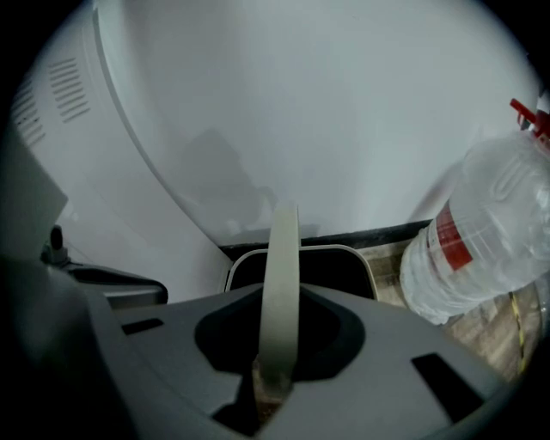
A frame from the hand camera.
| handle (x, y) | x=280, y=275 |
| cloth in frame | 0 |
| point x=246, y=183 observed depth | 22.8 centimeters |
